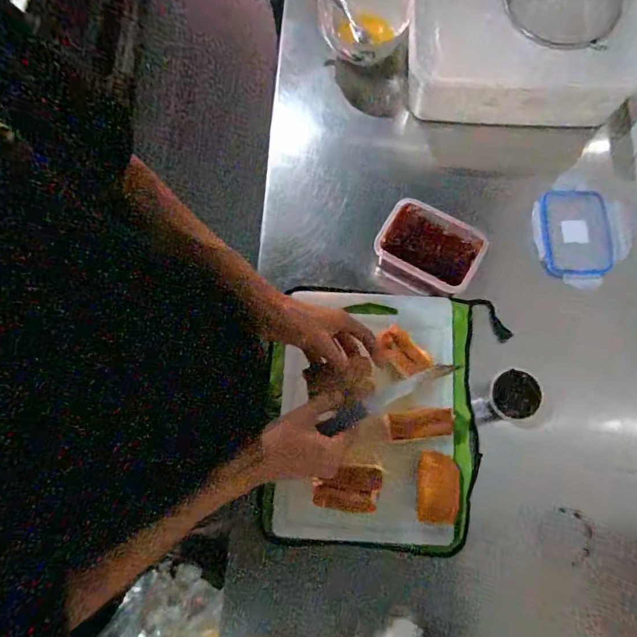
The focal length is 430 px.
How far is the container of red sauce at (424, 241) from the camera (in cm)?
64.9
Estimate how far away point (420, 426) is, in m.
0.56
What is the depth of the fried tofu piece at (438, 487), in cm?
57.7
